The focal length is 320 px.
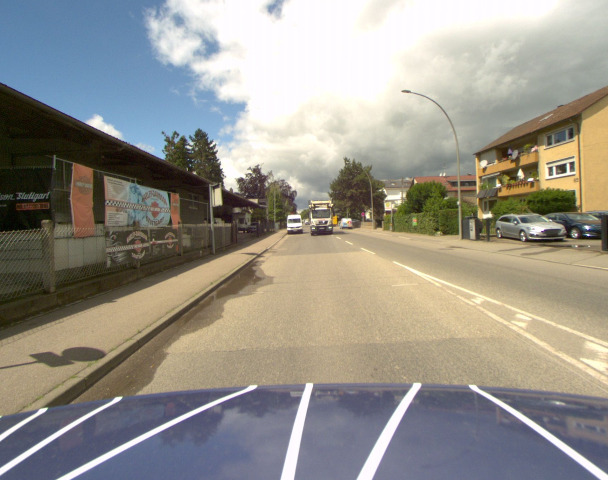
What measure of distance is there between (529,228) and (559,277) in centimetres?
930

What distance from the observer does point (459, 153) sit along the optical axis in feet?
66.4

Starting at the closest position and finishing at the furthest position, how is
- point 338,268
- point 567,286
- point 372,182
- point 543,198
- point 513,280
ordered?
point 567,286 < point 513,280 < point 338,268 < point 543,198 < point 372,182

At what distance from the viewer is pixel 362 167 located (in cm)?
5579

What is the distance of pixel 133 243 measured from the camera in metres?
8.28

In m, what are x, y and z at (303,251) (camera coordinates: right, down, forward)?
(-0.04, 0.63, 18.25)

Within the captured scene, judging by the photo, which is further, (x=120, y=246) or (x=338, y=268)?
(x=338, y=268)

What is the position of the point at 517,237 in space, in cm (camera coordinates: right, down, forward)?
(1179, -16, 1740)

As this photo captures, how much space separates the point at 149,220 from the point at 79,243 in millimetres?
3495

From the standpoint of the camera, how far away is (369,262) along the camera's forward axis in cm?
1217

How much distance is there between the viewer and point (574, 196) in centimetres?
2495

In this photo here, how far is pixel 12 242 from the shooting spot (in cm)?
698

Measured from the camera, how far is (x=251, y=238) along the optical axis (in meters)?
31.5

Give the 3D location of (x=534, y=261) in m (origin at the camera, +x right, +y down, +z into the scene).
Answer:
(8.42, 0.79, 11.52)

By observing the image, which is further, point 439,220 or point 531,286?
point 439,220

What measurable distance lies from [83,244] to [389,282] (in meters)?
7.80

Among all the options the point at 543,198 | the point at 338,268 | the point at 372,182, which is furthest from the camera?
the point at 372,182

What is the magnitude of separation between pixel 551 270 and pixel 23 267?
13.8 metres

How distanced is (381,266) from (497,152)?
32.5 meters

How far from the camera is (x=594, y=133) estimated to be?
24.2m

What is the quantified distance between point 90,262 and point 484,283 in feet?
32.7

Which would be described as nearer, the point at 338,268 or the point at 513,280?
the point at 513,280

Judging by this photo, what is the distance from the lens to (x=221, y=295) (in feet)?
26.0
